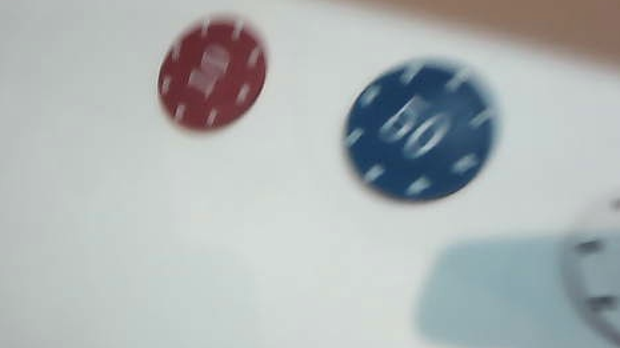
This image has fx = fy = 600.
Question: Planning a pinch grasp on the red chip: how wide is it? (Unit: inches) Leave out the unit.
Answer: 1.5

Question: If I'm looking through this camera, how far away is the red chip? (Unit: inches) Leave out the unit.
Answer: 7.6

